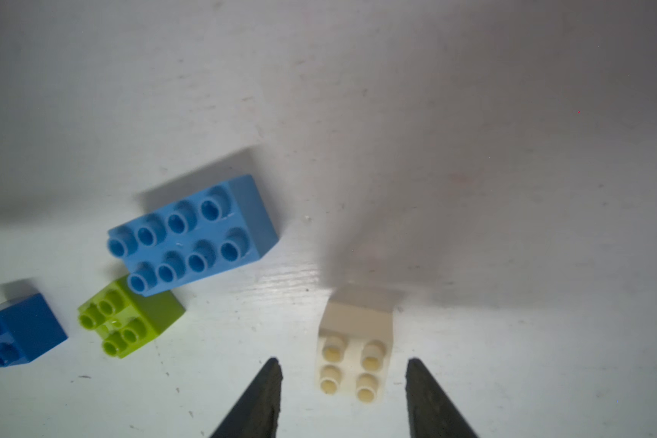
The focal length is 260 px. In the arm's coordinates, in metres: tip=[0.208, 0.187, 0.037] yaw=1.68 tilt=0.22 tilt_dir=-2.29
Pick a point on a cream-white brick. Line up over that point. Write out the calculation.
Cream-white brick: pixel (354, 324)
Where the gripper would land: (343, 350)
Gap right in the image: about 0.004 m
Gap up in the image: about 0.004 m
Image right, in the arm's axes = (cos(yaw), sin(yaw)) = (cos(1.68), sin(1.68)) = (-0.109, 0.994)
Image up, in the arm's axes = (-sin(yaw), cos(yaw)) = (-0.994, -0.109)
Move = gap right * image right + gap up * image up = 0.004 * (-0.109, 0.994) + 0.004 * (-0.994, -0.109) = (-0.004, 0.004) m
Goal = tip + move = (0.208, 0.187) + (-0.004, 0.004) = (0.204, 0.191) m
Length of the move = sqrt((-0.004)^2 + 0.004^2) = 0.006 m
Lined up already (within 0.02 m)? 0.006 < 0.02, so yes
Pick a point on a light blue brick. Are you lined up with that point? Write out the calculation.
Light blue brick: pixel (193, 234)
Where the gripper would land: (343, 350)
Gap right in the image: about -0.062 m
Gap up in the image: about 0.043 m
Image right, in the arm's axes = (cos(yaw), sin(yaw)) = (cos(1.68), sin(1.68)) = (-0.109, 0.994)
Image up, in the arm's axes = (-sin(yaw), cos(yaw)) = (-0.994, -0.109)
Move = gap right * image right + gap up * image up = -0.062 * (-0.109, 0.994) + 0.043 * (-0.994, -0.109) = (-0.036, -0.066) m
Goal = tip + move = (0.208, 0.187) + (-0.036, -0.066) = (0.172, 0.121) m
Length of the move = sqrt((-0.036)^2 + (-0.066)^2) = 0.075 m
Lined up (within 0.02 m)? 0.075 >= 0.02, so no
